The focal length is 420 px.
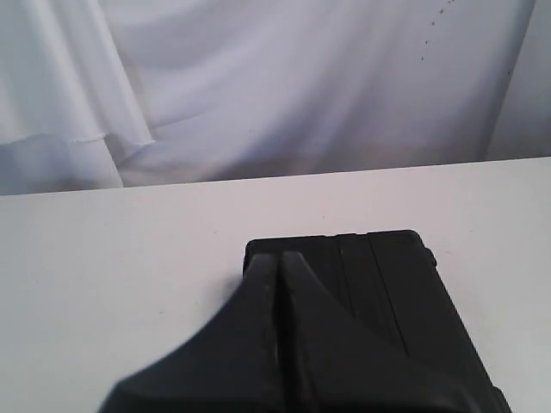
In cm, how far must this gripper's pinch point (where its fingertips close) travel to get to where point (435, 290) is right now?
35.8

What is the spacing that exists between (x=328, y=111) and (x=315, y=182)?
0.682ft

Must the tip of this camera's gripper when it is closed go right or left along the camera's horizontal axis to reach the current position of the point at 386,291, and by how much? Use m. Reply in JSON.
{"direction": "right", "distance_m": 0.114}

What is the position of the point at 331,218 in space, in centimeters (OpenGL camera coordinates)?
(8.6, -4.6, -64.0)

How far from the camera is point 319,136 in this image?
0.893m

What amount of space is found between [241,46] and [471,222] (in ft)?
1.621

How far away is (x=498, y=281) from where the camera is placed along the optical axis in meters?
0.511

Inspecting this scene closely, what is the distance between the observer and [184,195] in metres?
0.725

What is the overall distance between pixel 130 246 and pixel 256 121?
14.50 inches

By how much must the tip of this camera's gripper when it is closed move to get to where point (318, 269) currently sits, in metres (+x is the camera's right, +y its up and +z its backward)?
(0.048, -0.059, -0.349)

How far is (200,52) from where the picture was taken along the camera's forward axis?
0.784 m

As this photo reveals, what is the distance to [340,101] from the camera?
858 mm

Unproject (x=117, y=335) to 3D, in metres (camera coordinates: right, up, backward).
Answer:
(-0.178, -0.168, -0.486)

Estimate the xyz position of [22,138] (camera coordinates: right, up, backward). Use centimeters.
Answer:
(-47.0, 9.2, -80.2)

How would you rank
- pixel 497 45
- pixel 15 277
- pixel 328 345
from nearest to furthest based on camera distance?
pixel 328 345, pixel 15 277, pixel 497 45

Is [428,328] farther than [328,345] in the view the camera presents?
Yes

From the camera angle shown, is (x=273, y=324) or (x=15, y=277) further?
(x=15, y=277)

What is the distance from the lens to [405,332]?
0.391 m

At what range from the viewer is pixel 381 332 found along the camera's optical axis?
15.47 inches

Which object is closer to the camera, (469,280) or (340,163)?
(469,280)

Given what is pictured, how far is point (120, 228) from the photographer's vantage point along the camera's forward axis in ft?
2.163

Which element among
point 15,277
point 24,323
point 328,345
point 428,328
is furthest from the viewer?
point 15,277

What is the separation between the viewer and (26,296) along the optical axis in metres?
0.550

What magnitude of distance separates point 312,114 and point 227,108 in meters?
0.171

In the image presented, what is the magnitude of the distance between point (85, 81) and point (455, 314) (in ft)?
2.303

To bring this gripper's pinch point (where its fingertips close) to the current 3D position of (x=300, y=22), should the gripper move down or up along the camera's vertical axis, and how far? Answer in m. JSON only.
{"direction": "up", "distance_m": 0.328}

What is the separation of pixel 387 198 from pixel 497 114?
40.9cm
